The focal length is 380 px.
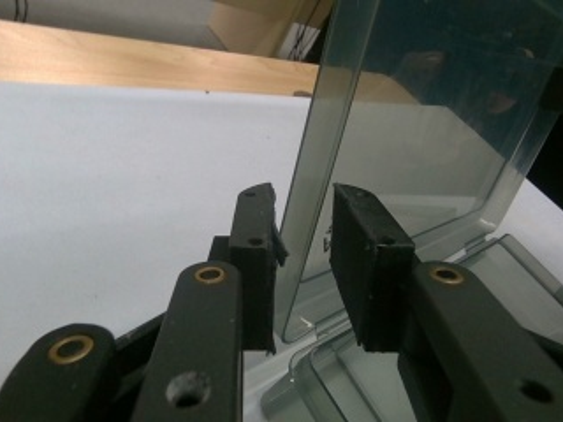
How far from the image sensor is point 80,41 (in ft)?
0.933

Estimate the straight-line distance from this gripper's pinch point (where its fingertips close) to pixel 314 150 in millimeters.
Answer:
22

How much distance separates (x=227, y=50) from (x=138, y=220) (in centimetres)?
201.8

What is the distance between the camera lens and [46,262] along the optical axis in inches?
5.55

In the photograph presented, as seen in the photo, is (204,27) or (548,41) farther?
(204,27)

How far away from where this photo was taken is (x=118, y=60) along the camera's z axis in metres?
0.293

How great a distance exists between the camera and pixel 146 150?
20.8 cm

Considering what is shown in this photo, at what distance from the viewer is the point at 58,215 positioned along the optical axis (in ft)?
0.513

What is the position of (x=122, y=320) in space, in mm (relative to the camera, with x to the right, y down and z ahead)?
(-60, 41, 140)

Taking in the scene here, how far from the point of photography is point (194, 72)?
33.4 cm

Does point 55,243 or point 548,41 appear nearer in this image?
point 55,243

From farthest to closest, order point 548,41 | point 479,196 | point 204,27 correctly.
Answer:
point 204,27 → point 479,196 → point 548,41

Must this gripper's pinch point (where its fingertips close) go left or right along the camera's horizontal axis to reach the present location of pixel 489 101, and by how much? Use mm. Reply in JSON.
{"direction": "right", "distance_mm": 96}

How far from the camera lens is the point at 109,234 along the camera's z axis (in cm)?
16.2

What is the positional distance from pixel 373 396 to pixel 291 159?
0.530 feet

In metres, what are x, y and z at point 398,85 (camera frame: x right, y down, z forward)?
(0.038, -0.041, 0.127)

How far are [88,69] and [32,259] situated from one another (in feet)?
0.596

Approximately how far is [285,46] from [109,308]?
186.8 cm

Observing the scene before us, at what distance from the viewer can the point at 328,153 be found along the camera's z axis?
10.1 cm

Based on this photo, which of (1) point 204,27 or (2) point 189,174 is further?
(1) point 204,27

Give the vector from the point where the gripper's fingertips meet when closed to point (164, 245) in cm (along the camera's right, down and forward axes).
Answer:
(-5.8, 1.4, 5.9)

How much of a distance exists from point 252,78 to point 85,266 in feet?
0.928

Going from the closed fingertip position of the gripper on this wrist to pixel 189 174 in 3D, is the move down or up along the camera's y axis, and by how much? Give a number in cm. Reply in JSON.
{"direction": "up", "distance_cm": 2.2}

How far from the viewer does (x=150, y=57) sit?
1.042 ft

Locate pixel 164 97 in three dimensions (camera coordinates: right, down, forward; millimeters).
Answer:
(-78, -75, 250)

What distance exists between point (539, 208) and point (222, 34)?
193.7 cm

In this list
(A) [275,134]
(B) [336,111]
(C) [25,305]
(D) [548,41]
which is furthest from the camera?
(A) [275,134]
